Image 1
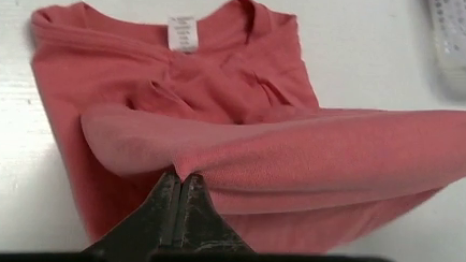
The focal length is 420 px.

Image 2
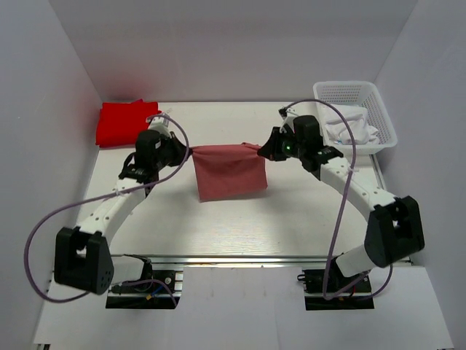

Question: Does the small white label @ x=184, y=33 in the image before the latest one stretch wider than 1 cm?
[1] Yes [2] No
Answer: [1] Yes

